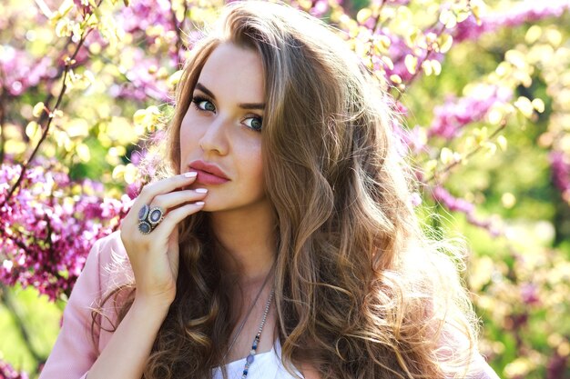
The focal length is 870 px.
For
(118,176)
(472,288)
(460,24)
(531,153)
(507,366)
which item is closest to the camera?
(118,176)

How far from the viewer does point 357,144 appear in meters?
2.31

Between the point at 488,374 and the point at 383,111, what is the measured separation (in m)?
0.75

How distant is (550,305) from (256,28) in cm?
361

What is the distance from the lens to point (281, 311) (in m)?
2.15

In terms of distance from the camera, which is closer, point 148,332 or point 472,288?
point 148,332

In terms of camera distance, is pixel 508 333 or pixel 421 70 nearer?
pixel 421 70

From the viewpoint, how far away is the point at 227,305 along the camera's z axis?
2.25 m

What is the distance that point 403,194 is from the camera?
2.39m

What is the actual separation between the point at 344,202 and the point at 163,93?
942 millimetres

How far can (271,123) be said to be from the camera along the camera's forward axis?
80.1 inches

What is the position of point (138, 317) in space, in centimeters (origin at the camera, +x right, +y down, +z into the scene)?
(-34, 30, 200)

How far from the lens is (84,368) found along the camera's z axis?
7.03ft

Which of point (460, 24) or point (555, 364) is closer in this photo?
point (460, 24)

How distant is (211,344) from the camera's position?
212 centimetres

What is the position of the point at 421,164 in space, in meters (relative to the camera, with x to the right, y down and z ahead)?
(0.48, -0.09, 3.03)

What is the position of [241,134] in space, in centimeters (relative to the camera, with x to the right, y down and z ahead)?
(-10, -13, 205)

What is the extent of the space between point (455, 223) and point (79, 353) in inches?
97.0

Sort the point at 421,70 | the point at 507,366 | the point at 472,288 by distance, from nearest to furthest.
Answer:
the point at 421,70
the point at 472,288
the point at 507,366

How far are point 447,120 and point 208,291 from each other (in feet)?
5.79

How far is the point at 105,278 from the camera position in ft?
7.31

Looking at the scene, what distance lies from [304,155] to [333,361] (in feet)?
1.67

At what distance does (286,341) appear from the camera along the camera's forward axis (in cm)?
209
